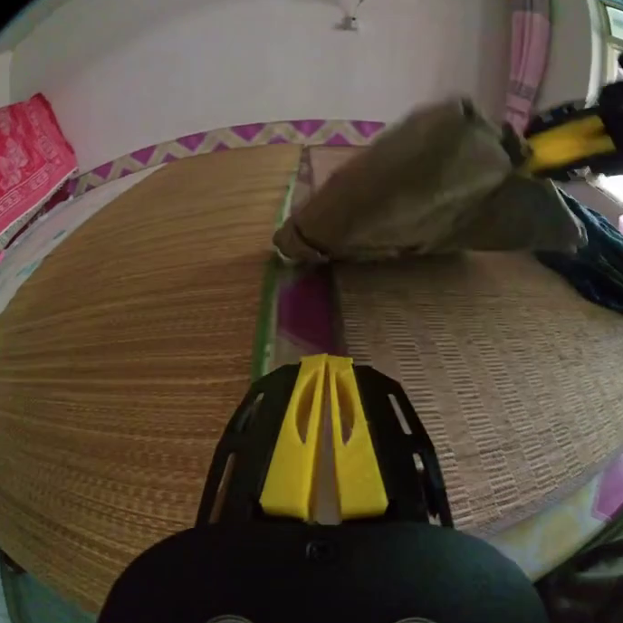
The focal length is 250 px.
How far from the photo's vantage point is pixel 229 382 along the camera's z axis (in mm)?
285

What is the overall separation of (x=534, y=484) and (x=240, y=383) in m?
0.372

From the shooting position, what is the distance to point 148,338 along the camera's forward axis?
343 mm

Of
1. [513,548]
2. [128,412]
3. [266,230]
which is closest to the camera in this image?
[513,548]

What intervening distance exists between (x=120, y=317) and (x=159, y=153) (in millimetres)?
1962

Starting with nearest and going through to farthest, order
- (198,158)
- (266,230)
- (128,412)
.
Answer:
(128,412), (266,230), (198,158)

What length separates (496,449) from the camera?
207 millimetres

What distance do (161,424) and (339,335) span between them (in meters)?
0.246

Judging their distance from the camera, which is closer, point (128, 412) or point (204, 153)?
point (128, 412)

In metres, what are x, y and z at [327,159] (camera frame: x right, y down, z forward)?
(0.070, -0.808, 1.244)

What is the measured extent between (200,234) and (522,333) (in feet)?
2.282

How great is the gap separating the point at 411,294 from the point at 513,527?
13.82 inches

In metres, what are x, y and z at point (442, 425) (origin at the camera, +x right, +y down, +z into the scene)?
(0.143, 0.120, 0.234)

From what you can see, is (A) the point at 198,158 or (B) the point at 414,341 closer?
(B) the point at 414,341

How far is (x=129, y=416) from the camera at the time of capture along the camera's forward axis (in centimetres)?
25.0

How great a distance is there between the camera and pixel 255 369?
29.7 cm

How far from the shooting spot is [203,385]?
283 mm

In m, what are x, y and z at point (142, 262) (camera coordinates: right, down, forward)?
(-0.386, -0.125, 0.518)

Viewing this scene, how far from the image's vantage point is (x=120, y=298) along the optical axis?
42.5cm

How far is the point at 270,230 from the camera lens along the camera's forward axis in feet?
1.847

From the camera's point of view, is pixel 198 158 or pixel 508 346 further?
pixel 198 158

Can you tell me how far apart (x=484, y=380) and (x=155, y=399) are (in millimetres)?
416

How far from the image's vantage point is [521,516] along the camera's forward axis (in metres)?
0.151
